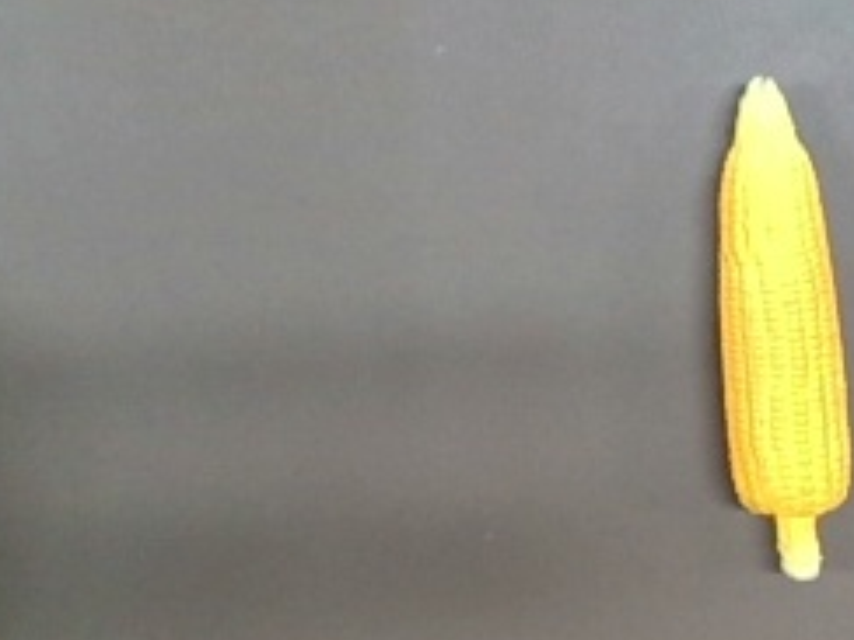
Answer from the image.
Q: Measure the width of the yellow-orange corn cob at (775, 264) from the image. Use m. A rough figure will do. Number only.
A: 0.05
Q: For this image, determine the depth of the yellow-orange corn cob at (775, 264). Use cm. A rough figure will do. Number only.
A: 55
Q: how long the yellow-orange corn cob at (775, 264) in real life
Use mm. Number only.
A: 211
